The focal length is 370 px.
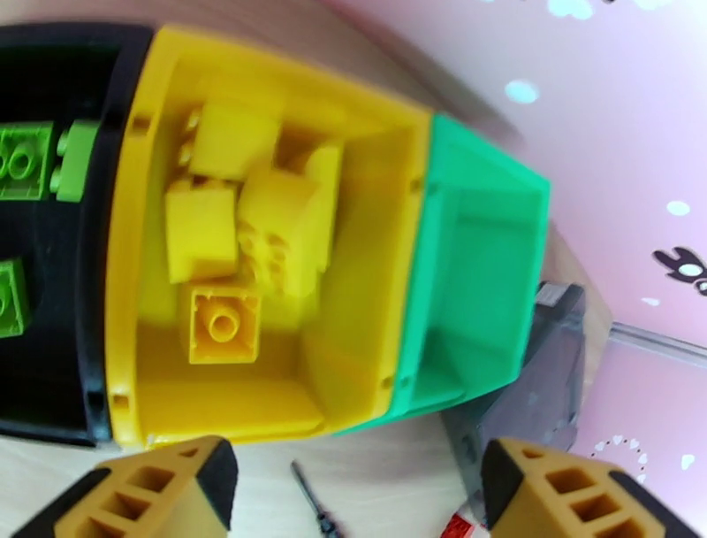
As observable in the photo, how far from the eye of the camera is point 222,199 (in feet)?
0.495

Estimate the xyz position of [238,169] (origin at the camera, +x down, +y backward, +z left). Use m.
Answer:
(-0.047, -0.153, 0.052)

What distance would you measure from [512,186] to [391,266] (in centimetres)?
11.8

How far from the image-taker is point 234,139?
0.489ft

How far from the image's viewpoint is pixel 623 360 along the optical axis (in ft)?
2.096

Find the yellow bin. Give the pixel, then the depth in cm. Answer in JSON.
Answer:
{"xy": [353, 293], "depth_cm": 17.9}

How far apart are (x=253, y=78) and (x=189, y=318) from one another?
0.099m

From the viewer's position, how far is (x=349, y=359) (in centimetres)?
17.9

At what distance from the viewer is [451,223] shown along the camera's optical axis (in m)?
0.274

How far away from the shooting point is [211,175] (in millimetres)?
149

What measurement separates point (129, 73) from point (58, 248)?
105mm

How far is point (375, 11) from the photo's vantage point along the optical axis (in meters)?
0.186

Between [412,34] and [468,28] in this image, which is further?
[412,34]

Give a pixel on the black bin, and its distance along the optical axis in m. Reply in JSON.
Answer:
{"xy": [53, 240], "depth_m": 0.134}

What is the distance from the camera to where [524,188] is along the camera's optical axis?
221mm

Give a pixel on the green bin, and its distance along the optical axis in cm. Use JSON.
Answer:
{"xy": [477, 266], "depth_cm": 25.9}

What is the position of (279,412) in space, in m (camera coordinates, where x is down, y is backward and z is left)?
(0.071, -0.183, 0.040)

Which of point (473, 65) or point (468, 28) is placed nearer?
point (468, 28)

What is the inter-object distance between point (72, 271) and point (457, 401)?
26.8 cm

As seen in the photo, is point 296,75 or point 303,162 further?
point 303,162
